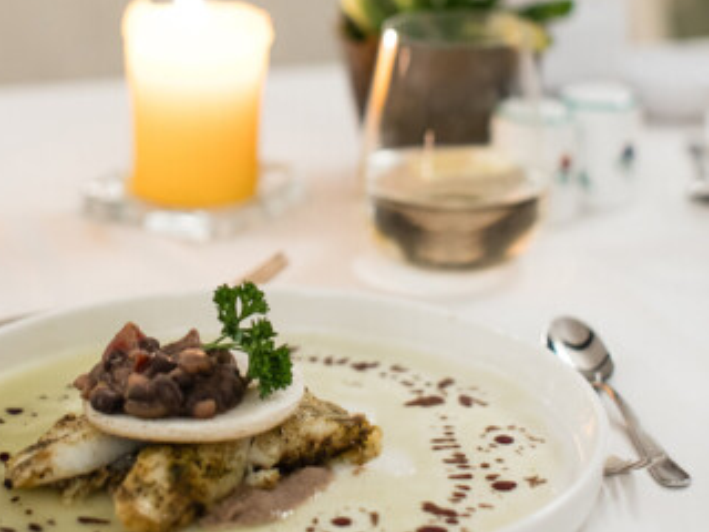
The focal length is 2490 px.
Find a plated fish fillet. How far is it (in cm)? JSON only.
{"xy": [187, 466], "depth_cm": 85.7}
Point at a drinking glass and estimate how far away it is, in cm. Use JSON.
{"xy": [450, 140], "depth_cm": 117.7}
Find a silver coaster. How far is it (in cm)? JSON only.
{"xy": [193, 222], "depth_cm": 119.6}
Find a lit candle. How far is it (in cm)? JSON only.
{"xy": [196, 98], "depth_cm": 121.2}
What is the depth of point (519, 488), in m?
0.883
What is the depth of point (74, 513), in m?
0.867
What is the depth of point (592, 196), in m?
1.214
